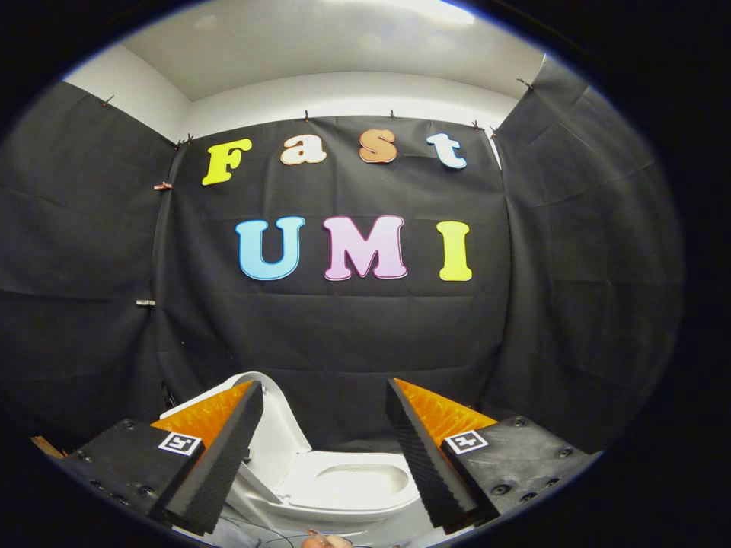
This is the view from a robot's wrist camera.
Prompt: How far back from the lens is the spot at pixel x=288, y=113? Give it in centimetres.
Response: About 134.8 cm.

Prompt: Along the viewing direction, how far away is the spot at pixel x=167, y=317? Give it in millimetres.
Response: Its depth is about 868 mm.

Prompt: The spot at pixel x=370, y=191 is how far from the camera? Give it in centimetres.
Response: 113.3 cm from the camera.

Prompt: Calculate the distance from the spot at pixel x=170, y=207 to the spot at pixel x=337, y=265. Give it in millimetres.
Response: Approximately 1001 mm.

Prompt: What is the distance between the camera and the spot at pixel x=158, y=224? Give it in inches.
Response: Its depth is about 37.7 in.

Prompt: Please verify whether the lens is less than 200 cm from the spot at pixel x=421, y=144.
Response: Yes.

